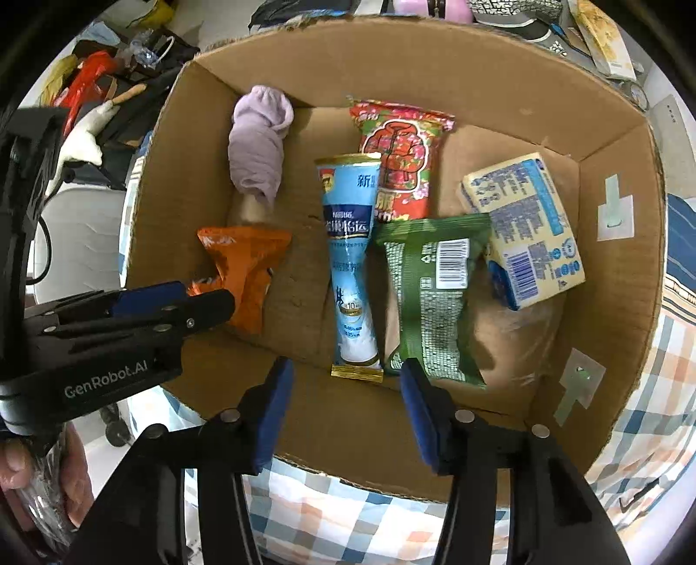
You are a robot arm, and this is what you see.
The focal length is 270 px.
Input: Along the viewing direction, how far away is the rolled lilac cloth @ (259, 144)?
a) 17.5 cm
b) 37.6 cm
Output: a
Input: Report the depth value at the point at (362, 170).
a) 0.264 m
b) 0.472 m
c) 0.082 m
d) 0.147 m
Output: d
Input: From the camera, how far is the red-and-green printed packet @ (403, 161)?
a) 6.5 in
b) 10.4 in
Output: a
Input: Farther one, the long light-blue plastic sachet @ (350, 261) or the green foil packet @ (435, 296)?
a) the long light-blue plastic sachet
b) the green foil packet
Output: a
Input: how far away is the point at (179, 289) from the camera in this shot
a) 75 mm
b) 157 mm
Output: b
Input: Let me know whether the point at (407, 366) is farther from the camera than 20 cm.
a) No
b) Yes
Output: a
